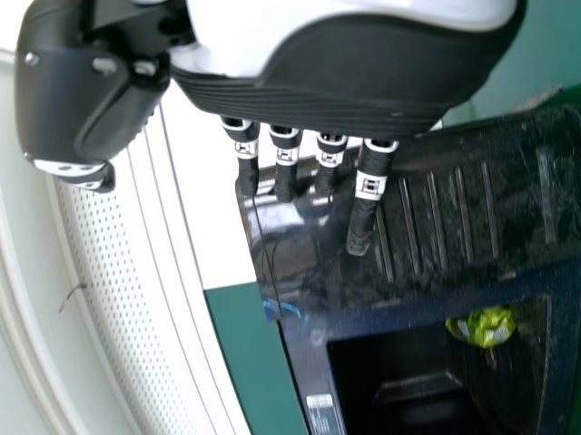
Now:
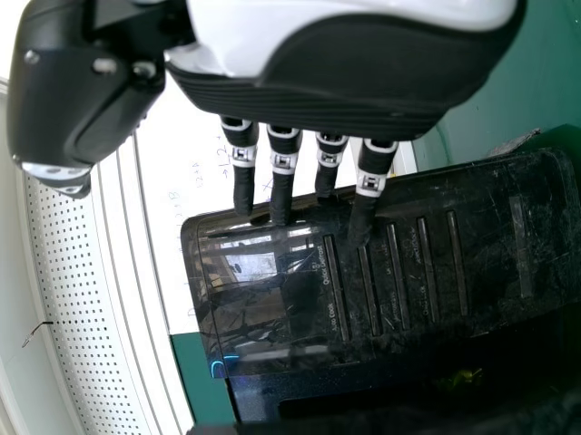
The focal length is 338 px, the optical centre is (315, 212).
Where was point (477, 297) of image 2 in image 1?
[507, 240]
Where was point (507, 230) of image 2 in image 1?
[533, 179]
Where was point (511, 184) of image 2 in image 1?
[538, 137]
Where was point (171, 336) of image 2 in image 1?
[204, 291]
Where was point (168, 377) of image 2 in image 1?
[202, 329]
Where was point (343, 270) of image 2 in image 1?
[388, 215]
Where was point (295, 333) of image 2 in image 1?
[344, 275]
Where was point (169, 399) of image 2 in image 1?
[204, 350]
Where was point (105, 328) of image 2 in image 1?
[139, 286]
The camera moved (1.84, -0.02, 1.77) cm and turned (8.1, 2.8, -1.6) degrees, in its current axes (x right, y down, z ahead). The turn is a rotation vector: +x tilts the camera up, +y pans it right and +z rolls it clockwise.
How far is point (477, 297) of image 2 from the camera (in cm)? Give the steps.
In image 1: (507, 240)
Lens distortion: too large to triangulate
Depth ≈ 18.6 cm
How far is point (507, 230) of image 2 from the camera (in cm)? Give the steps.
In image 1: (533, 179)
Lens distortion: too large to triangulate
Depth ≈ 18.7 cm
